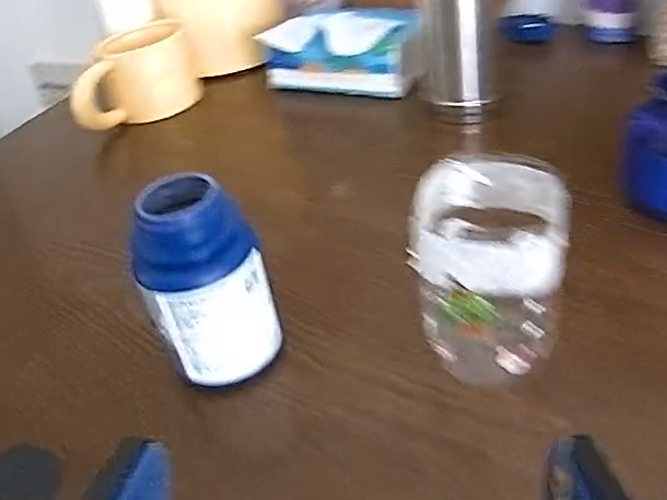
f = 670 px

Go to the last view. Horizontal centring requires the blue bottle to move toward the right.
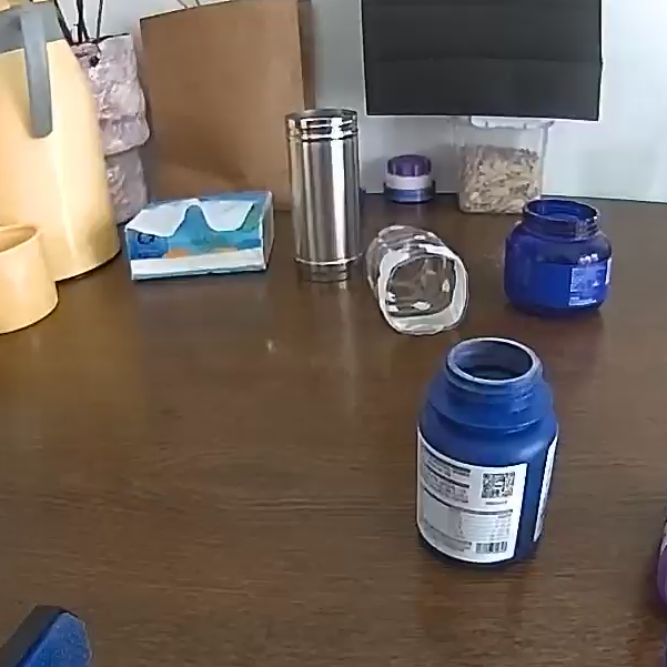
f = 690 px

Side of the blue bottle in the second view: right.
